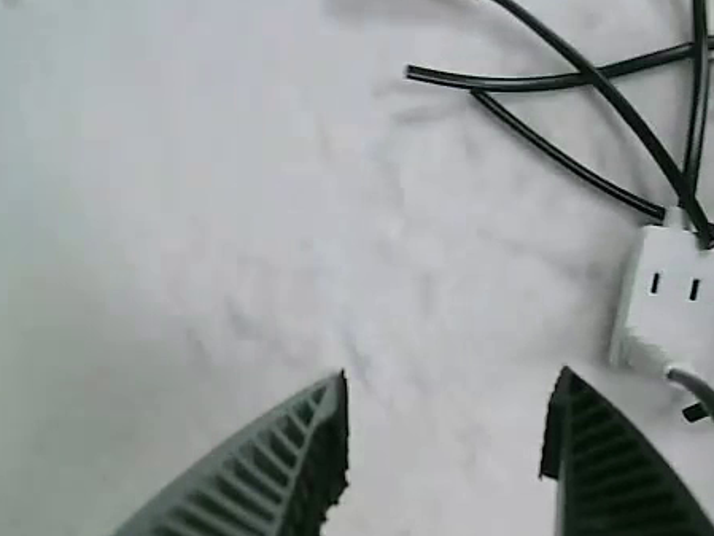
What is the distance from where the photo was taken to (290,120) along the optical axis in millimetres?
292

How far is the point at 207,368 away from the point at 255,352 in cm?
2.1

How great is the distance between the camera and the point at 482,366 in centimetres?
26.0

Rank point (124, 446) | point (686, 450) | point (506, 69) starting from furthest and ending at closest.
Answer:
point (124, 446)
point (506, 69)
point (686, 450)

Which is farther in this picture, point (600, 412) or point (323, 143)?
point (323, 143)

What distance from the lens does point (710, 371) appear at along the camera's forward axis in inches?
9.35

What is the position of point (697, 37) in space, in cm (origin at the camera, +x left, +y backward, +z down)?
(-11.8, -24.5, -8.0)

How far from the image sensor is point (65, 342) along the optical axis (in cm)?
31.1

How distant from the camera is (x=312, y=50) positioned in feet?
0.959

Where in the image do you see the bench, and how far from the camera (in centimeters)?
(120,201), 31.0 centimeters

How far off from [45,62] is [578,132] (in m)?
0.235

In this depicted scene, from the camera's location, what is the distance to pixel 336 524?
0.271 meters

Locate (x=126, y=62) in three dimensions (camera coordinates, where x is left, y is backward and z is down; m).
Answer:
(0.100, -0.317, -0.089)

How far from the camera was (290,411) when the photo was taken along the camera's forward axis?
11.7 centimetres

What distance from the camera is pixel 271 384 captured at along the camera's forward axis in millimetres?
283

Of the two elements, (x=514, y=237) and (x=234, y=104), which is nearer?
(x=514, y=237)

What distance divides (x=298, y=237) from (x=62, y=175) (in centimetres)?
11.4

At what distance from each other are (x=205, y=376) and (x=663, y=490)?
0.729 ft
